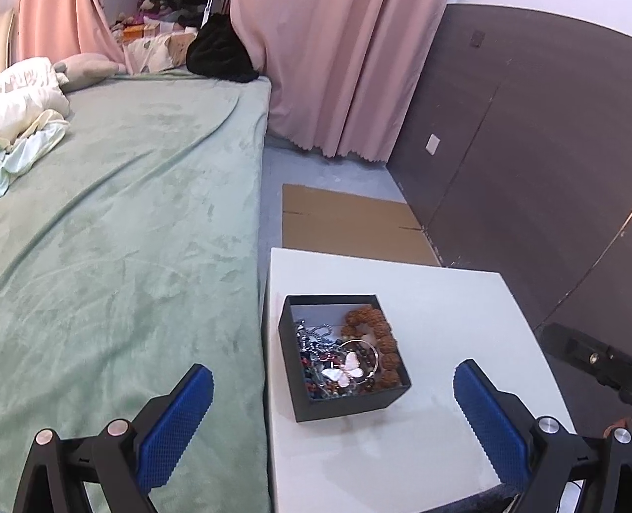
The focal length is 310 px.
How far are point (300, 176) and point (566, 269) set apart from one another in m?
1.297

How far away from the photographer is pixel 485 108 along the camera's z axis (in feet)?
3.296

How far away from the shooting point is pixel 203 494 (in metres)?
0.191

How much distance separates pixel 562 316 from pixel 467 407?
33.31 inches

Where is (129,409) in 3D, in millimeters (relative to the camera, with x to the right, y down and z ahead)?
(-185, 144, 228)

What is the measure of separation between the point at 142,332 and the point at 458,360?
15.75 inches

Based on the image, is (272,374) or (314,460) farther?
(272,374)

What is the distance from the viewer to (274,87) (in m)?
1.463

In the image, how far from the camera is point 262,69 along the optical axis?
4.292 feet

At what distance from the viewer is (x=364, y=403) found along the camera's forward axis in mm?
266

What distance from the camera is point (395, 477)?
0.771 ft

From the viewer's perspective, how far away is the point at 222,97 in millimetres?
983

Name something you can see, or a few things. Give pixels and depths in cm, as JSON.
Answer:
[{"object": "green blanket", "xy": [96, 254], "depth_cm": 35.4}, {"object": "dark wall panel", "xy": [557, 160], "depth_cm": 68.1}, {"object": "black open box", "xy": [386, 397], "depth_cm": 26.6}, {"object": "white table", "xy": [452, 333], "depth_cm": 40.0}]

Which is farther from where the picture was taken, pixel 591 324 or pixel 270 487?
pixel 591 324

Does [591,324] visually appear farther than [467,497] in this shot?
Yes

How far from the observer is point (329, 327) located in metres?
0.349

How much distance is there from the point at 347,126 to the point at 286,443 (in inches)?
65.43

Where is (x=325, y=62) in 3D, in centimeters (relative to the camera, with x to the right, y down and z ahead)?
(3.6, -101.2, 135.4)
